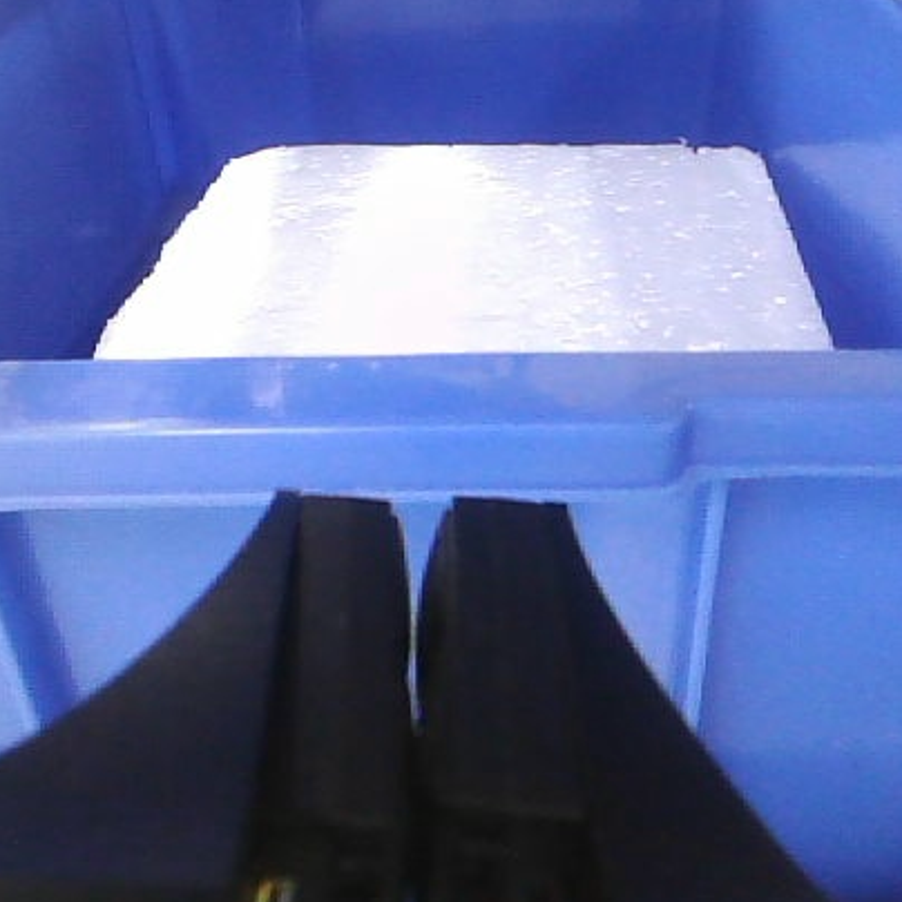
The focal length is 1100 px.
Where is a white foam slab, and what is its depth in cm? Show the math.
Location: (467, 248)
Endpoints: (162, 253), (796, 245)
Apparent size = sqrt((796 - 162)^2 + (253 - 245)^2) = 634 px
Real size: about 23.8 cm
Depth = focal length * real size / apparent size = 1100 * 23.8 / 634 = 41.3 cm
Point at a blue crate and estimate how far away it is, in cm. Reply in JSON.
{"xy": [369, 447], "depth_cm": 16.8}
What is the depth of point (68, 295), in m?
0.483
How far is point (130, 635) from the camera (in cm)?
22.5
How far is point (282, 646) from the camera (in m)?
0.090
